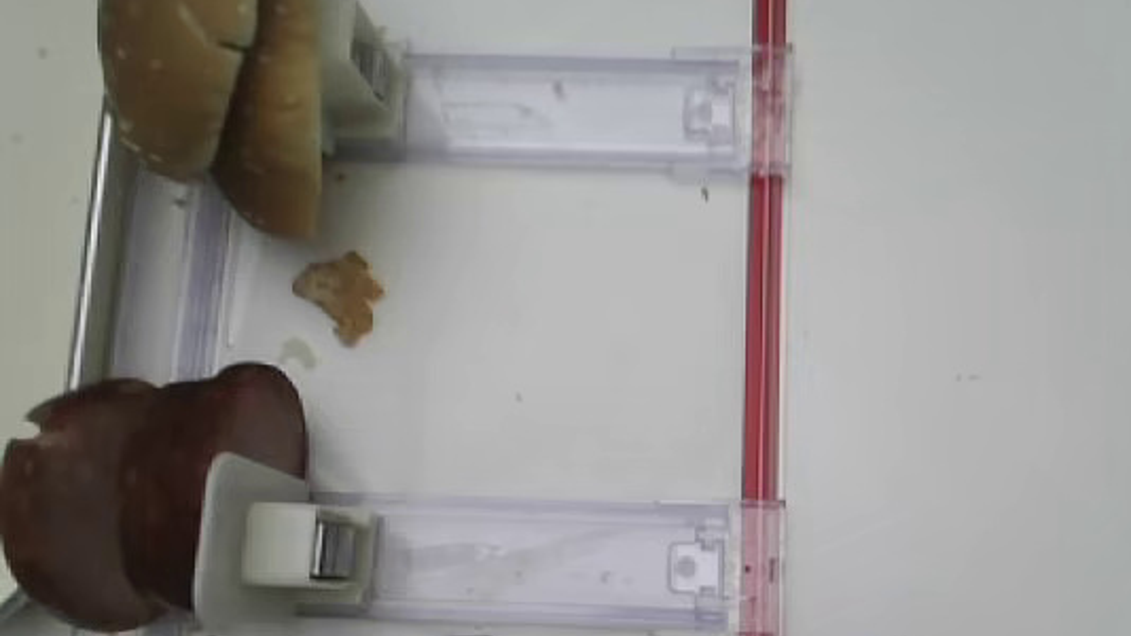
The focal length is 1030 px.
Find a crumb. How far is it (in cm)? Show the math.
Location: (339, 293)
Edges: (316, 264), (373, 321)
Apparent size = sqrt((373 - 316)^2 + (321 - 264)^2) = 81 px
Physical size: about 2.4 cm
Distance = focal length * physical size / apparent size = 1030 * 2.4 / 81 = 30.5 cm
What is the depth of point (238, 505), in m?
0.239
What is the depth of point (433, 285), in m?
0.302
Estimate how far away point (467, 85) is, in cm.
31.2
